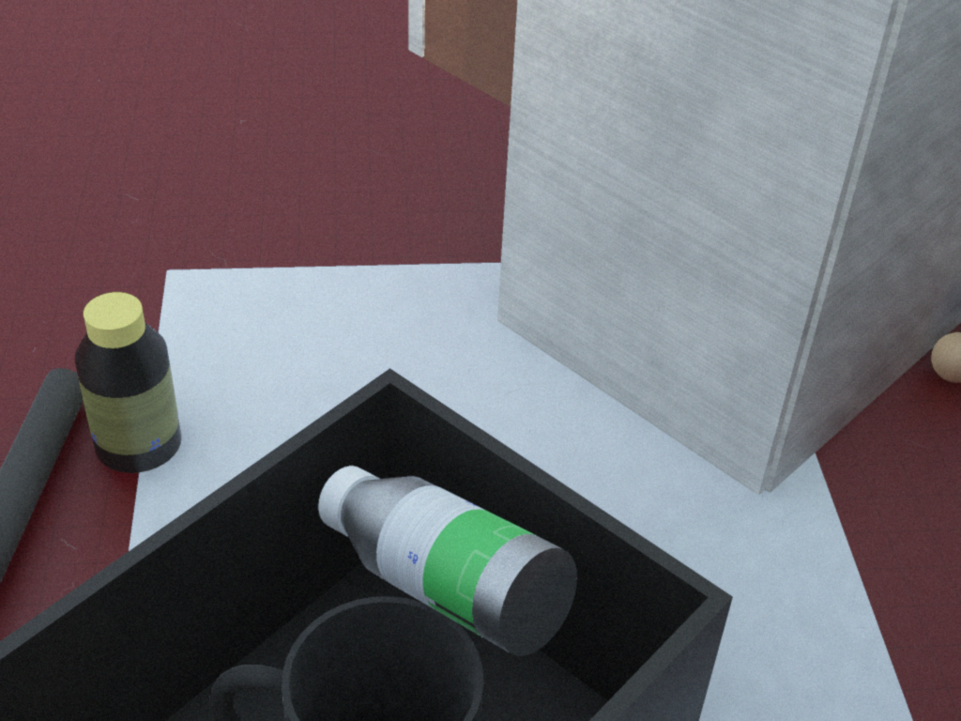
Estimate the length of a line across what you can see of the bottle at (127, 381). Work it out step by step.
True span ≈ 4.8 cm
Edges: (82, 391), (171, 372)
Span in pixels = √((171 − 82)² + (391 − 372)²) = 91 px
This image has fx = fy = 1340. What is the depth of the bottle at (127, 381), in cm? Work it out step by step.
Depth = focal length × true span / span in pixels = 1340 × 4.8 / 91 = 70.7 cm
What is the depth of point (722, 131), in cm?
65.1
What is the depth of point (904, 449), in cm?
79.3
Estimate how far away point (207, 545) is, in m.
0.59
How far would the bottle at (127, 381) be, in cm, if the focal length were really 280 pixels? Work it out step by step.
Depth = focal length × true span / span in pixels = 280 × 4.8 / 91 = 14.8 cm
